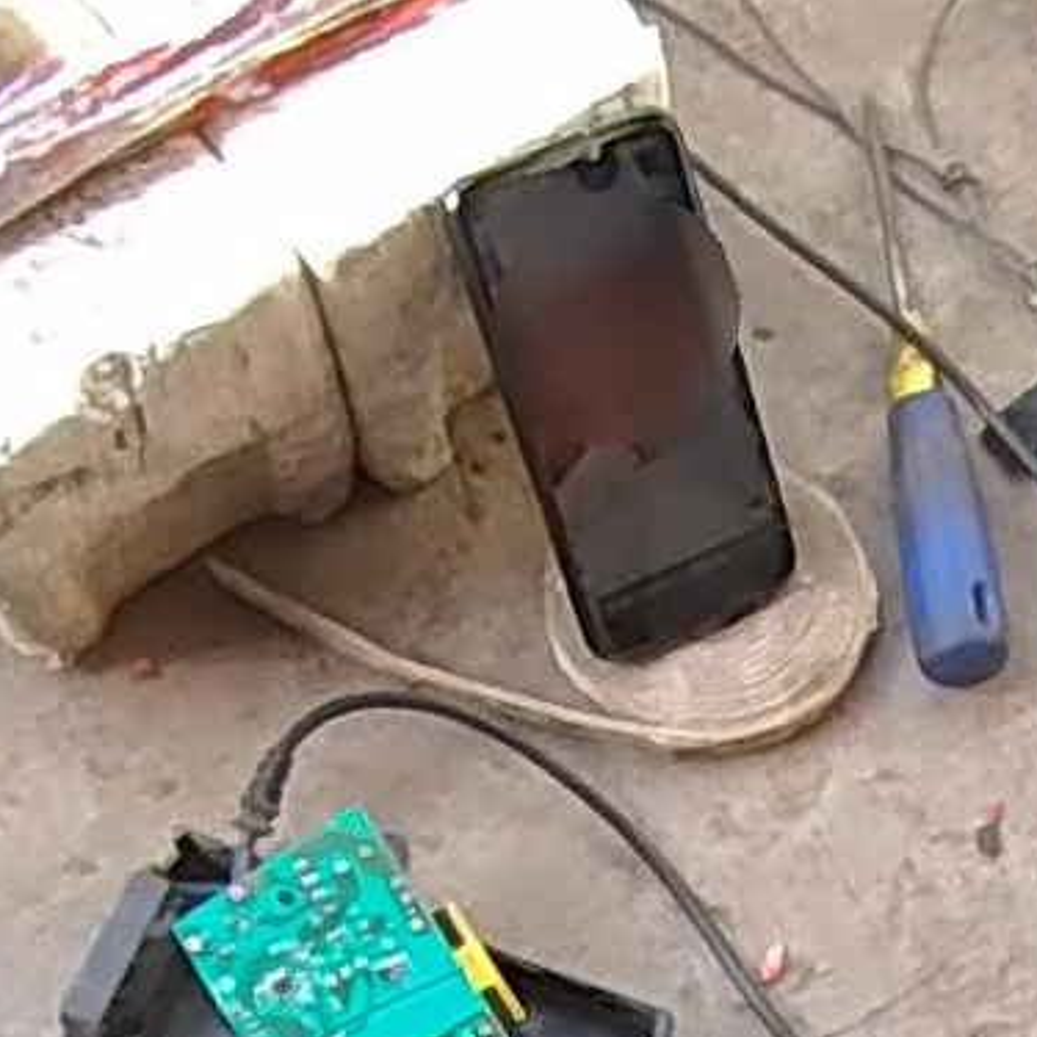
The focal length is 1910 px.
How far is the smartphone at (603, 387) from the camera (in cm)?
60.1
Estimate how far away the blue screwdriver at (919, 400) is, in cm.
67.9
